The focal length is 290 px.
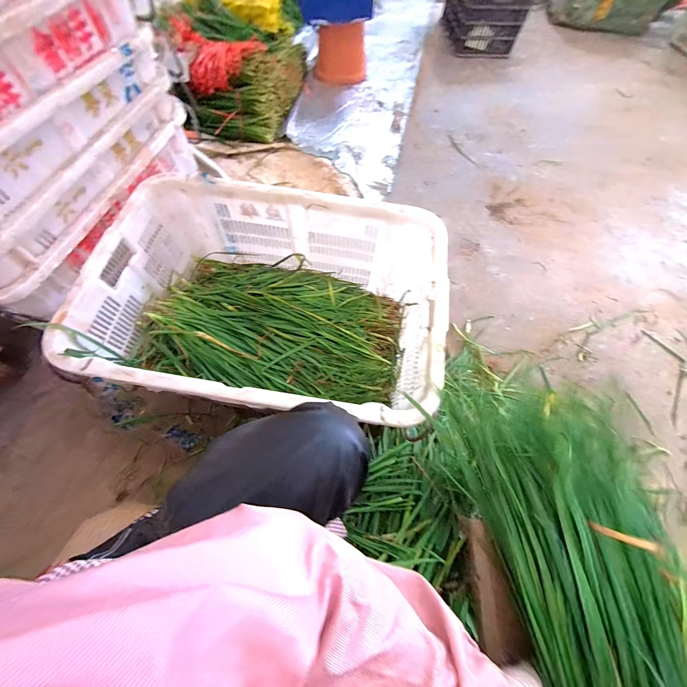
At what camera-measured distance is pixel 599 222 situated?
3.740 ft

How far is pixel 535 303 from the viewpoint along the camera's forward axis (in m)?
0.96

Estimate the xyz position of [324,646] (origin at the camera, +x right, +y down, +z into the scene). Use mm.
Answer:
(-14, 222, 216)

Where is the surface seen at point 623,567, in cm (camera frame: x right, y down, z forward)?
(31.8, 25.4, 33.4)

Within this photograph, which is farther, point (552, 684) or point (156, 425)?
point (156, 425)

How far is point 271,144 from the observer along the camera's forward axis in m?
1.25

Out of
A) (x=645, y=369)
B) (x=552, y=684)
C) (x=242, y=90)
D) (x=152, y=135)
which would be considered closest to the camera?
(x=552, y=684)

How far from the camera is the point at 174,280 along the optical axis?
76.5cm

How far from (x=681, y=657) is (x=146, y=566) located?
501mm

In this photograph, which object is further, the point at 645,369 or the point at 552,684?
the point at 645,369

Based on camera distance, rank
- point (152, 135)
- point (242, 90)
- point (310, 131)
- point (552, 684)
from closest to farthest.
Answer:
1. point (552, 684)
2. point (152, 135)
3. point (242, 90)
4. point (310, 131)

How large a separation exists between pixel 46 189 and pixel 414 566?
90.7cm

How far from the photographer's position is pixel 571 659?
302 mm

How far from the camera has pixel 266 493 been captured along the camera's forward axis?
33.9cm

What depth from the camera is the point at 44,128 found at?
0.54m

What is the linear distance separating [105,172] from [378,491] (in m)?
0.88

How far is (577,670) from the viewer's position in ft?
0.97

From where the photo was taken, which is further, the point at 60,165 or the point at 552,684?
the point at 60,165

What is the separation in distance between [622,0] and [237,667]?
300.9cm

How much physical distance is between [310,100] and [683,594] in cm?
186.4

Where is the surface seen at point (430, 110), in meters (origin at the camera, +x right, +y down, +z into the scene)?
(0.421, -1.124, 1.415)

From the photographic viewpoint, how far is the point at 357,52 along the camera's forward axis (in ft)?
4.72

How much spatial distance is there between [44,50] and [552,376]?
4.315ft
